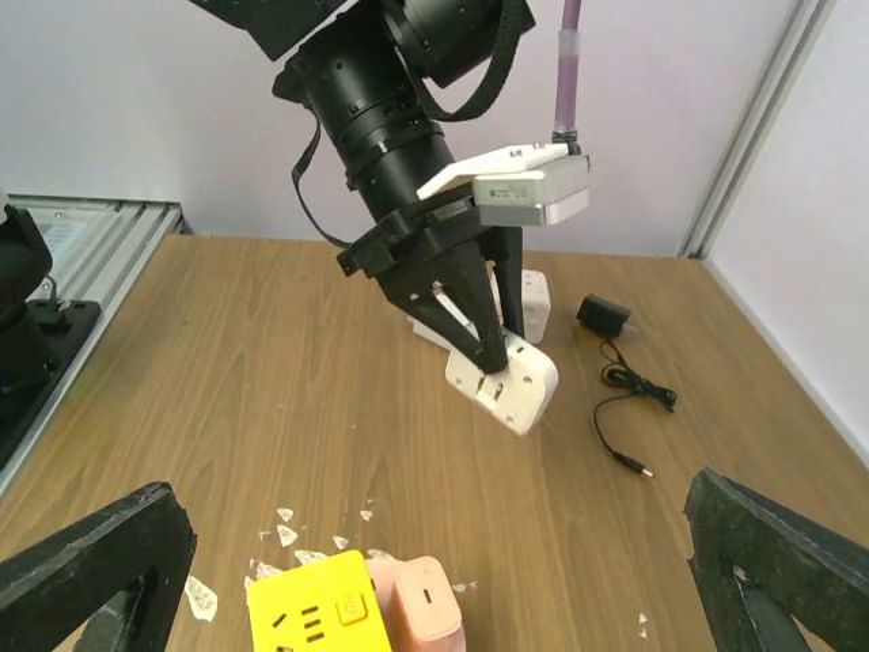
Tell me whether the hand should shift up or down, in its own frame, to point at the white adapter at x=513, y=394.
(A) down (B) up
A
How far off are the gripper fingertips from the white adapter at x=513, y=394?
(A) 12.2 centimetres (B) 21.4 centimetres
B
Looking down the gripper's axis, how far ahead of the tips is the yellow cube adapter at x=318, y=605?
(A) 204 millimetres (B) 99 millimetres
B
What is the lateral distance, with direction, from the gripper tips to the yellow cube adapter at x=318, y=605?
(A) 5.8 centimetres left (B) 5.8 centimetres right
A
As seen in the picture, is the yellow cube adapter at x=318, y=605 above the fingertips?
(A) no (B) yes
A
